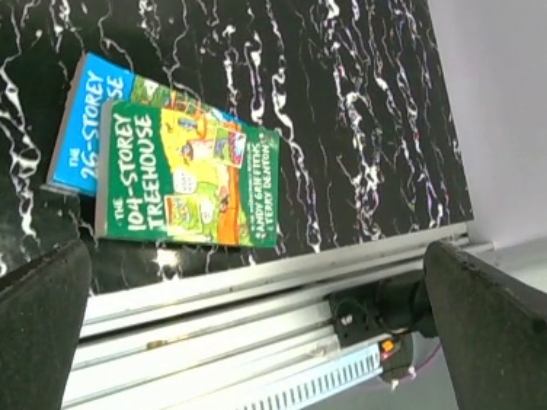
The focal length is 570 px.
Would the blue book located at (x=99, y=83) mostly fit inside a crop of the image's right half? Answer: no
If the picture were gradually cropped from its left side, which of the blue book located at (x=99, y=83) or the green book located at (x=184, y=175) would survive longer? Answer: the green book
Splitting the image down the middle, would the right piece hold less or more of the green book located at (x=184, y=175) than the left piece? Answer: less
